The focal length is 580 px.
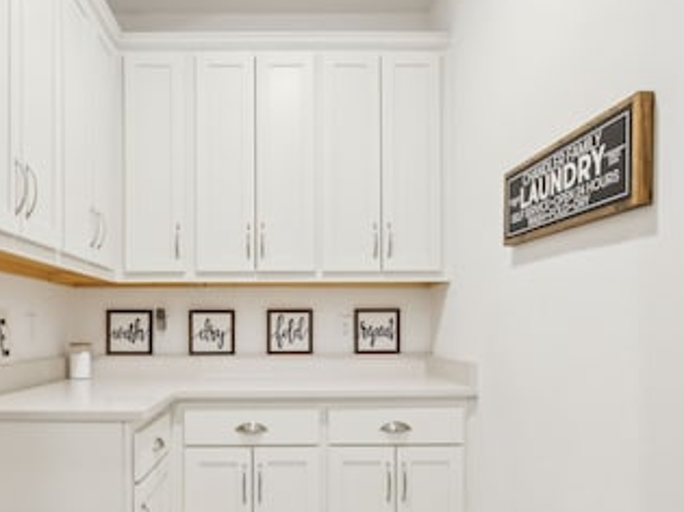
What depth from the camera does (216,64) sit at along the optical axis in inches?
105

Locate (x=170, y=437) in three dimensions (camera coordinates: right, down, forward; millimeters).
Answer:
(-661, 697, 2115)

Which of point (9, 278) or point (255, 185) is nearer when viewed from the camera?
point (9, 278)

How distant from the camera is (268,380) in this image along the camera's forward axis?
2737 mm

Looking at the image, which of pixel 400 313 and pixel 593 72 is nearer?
pixel 593 72

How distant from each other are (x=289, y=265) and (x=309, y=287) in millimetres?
314

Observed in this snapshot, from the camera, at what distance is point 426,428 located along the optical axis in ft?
7.39

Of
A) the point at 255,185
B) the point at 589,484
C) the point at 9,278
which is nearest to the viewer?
the point at 589,484

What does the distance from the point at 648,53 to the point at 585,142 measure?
0.23m

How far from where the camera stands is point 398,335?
293 cm

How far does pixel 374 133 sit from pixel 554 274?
1283 mm

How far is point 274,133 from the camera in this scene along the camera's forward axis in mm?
2658

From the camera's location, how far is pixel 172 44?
2.65m

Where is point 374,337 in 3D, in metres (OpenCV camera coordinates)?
(0.15, 0.42, 2.91)

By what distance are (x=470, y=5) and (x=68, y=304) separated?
220 cm

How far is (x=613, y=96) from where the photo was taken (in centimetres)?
142

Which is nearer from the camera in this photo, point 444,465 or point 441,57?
point 444,465

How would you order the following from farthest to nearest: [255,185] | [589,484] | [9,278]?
[255,185] → [9,278] → [589,484]

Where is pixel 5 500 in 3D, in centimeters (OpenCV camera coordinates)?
(-96, 70, 151)

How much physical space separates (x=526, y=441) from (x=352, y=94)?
166cm

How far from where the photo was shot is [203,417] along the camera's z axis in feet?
7.13

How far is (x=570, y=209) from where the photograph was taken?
154 cm

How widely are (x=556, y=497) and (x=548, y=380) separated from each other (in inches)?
12.6
